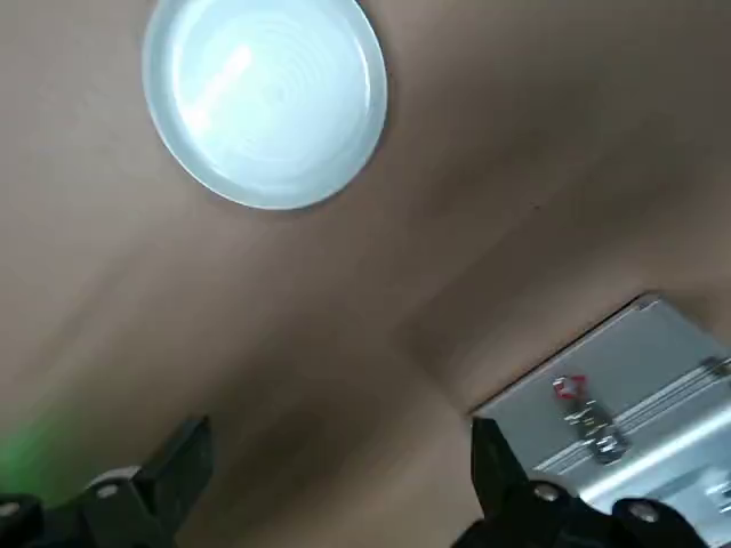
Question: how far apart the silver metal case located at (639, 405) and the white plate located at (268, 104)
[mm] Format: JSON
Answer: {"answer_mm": 406}

